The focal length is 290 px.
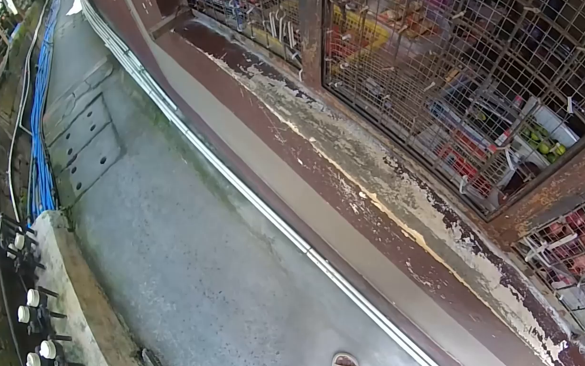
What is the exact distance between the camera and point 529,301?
0.32 meters

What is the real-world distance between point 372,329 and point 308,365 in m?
0.38

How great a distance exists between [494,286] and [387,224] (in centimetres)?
20.2

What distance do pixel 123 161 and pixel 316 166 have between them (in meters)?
1.94

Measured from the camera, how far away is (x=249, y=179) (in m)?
1.49

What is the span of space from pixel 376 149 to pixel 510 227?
23.9 centimetres

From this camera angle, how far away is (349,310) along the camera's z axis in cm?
120.8

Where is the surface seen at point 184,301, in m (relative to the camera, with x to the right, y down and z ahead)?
(-0.613, 0.617, 1.424)

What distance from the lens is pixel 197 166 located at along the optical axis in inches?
66.14

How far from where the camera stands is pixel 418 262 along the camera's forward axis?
0.45 meters

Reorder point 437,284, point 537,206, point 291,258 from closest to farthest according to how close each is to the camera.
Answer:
point 537,206 < point 437,284 < point 291,258

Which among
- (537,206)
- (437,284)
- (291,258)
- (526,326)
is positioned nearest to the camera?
(537,206)

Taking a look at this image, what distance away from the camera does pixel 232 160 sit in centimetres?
154.5

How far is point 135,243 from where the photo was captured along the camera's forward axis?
1.62 meters

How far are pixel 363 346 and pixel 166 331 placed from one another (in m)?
1.06

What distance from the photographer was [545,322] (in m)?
0.29

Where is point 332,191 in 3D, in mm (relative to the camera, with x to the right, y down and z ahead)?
(76, 16, 557)

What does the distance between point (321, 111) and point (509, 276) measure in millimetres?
415

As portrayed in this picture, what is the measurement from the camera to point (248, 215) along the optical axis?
1.47 metres

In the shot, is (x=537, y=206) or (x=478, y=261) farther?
(x=478, y=261)

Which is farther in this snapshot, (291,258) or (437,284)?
(291,258)

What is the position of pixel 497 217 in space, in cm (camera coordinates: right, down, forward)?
(27.9, 4.0, 32.7)
